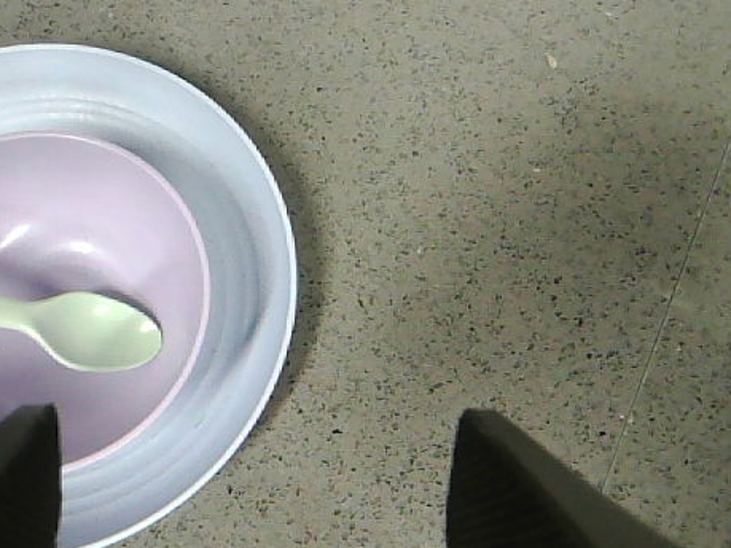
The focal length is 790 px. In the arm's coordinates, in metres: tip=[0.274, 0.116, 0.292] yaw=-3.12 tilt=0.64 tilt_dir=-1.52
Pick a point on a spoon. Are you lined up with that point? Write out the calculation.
Spoon: pixel (93, 332)
Spot straight below the gripper: (260, 478)
Gap right in the picture ≈ -0.072 m
Gap up in the picture ≈ 0.059 m
Picture right, in the arm's axes = (cos(yaw), sin(yaw)) = (cos(-3.12), sin(-3.12)) = (-1.000, -0.022)
Picture up, in the arm's axes = (-sin(yaw), cos(yaw)) = (0.022, -1.000)
Move = gap right · picture right + gap up · picture up = -0.072 · (-1.000, -0.022) + 0.059 · (0.022, -1.000) = (0.073, -0.057) m
Goal = tip + move = (0.274, 0.116) + (0.073, -0.057) = (0.347, 0.059) m
Distance to move = √(0.073² + (-0.057)²) = 0.093 m
Lined up (within 0.02 m)? 0.093 ≥ 0.02, so no
